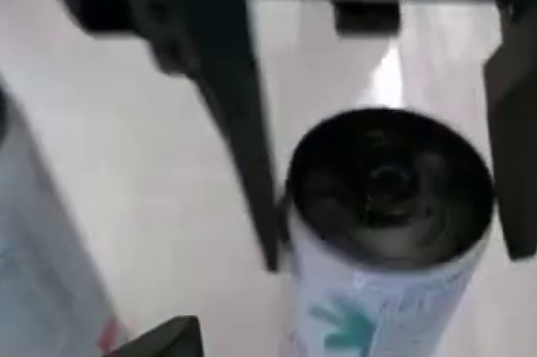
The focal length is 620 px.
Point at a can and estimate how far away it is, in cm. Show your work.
Position in the image: (386, 187)
Endpoints: (293, 277), (467, 281)
Apparent size = √((467 - 293)² + (281 - 277)²) = 174 px
Real size ≈ 4.5 cm
Distance = focal length × real size / apparent size = 620 × 4.5 / 174 = 16.0 cm
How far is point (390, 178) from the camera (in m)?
0.155
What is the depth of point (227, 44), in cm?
14.1
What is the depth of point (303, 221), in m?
0.146
